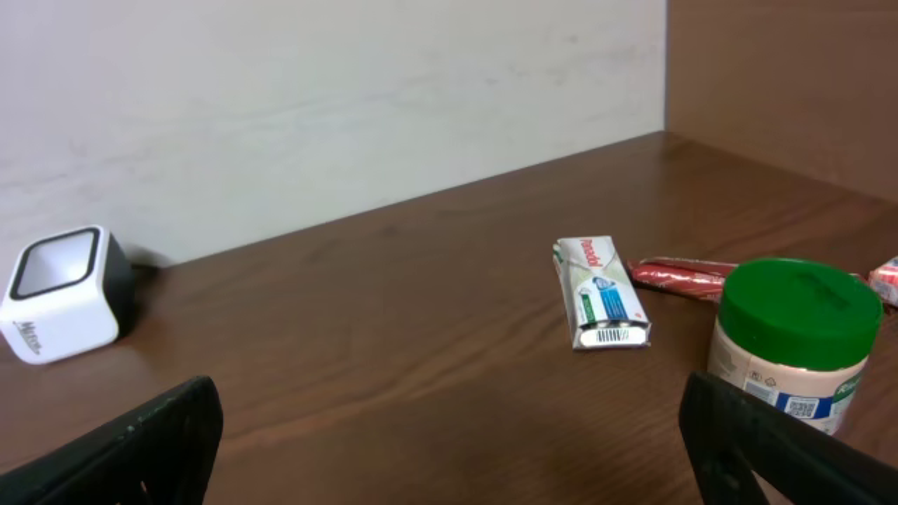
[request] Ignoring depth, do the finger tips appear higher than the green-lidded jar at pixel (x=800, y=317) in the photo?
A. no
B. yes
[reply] A
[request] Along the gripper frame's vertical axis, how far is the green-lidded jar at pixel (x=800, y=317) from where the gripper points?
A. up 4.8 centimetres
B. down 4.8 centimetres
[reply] B
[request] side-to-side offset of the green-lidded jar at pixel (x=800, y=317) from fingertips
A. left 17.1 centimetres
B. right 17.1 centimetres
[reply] B
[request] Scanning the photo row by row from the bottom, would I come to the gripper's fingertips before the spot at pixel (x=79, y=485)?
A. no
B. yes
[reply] A
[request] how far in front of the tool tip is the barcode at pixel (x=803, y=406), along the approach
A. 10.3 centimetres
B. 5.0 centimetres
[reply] A
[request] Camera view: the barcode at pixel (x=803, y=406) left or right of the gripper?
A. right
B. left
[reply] A
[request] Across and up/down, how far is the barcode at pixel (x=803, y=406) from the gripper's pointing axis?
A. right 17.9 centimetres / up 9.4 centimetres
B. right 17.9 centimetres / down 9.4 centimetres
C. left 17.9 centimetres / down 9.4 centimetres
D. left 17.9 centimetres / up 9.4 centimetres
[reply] B
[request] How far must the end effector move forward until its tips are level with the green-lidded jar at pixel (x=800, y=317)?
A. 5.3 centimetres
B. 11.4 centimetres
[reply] B
